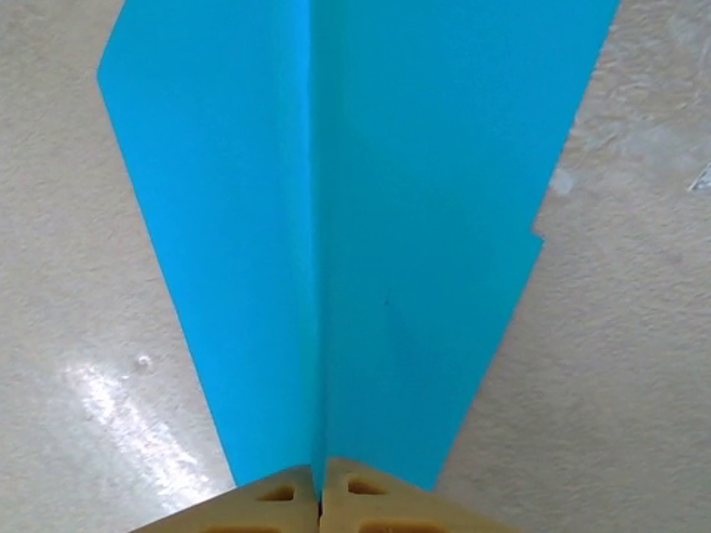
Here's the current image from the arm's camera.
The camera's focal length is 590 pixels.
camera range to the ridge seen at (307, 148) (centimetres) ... 11.9
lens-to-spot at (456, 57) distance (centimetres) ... 11.5
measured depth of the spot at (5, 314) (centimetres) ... 12.8
